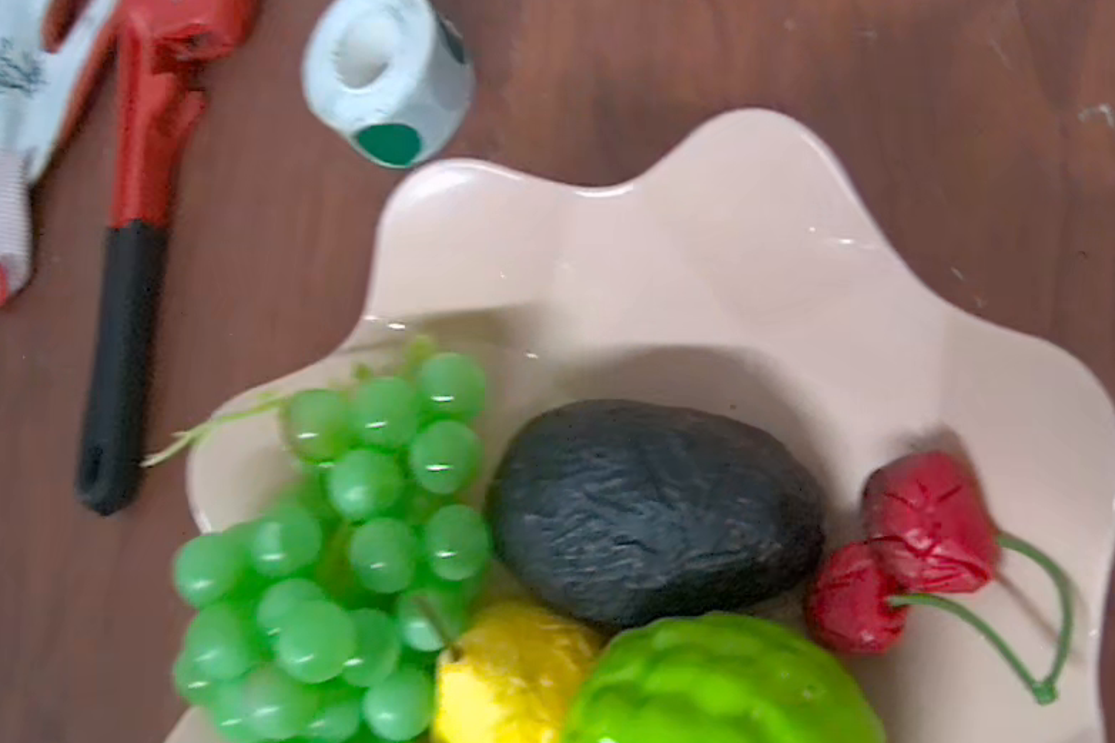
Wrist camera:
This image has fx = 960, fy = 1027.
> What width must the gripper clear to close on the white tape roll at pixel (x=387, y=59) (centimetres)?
about 6.1 cm
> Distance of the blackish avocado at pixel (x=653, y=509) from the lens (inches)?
about 9.2 in
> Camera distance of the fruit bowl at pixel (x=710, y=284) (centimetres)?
about 26.2 cm
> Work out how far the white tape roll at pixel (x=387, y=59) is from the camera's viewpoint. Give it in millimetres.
about 335 mm
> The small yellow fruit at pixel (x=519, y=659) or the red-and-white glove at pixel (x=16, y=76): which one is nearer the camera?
the small yellow fruit
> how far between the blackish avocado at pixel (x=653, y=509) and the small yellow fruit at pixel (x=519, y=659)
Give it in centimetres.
about 5.0 cm
